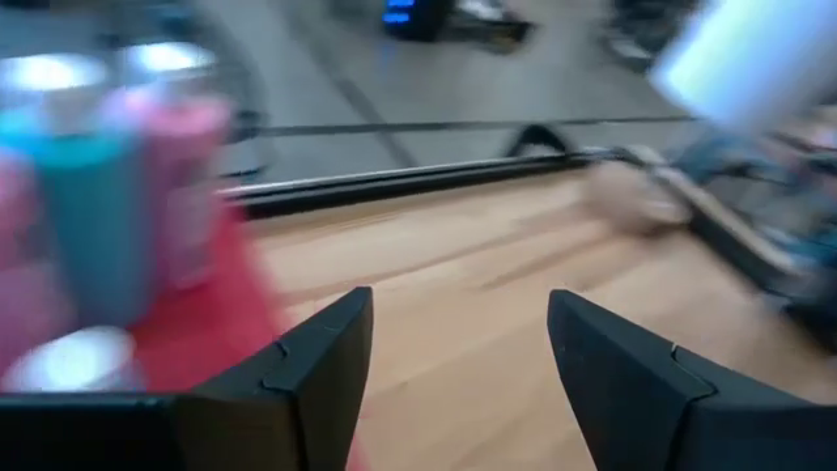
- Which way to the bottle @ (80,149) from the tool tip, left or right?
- Left, no doubt.
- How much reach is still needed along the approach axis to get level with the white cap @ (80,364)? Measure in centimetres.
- 3.5 centimetres ahead.
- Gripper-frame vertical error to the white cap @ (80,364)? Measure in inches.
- You'd move 1.7 inches down.
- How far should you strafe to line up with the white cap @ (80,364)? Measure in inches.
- Around 5.5 inches to the left.
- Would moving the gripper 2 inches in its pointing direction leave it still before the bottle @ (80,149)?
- Yep.
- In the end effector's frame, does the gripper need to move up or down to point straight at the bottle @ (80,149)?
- The gripper should go up.
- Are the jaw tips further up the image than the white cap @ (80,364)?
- Yep.
